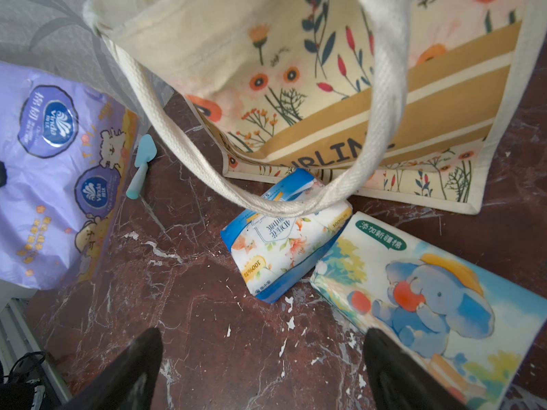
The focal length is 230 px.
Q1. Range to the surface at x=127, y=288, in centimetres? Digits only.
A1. 39.3

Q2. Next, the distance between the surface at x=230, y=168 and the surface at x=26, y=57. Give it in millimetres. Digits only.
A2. 546

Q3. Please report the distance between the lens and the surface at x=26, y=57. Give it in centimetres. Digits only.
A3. 49.3

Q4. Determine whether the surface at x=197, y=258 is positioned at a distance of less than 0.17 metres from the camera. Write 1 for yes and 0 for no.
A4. 0

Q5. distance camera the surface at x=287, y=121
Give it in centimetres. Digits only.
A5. 18.8

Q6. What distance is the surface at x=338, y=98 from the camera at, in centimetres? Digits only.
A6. 17.5

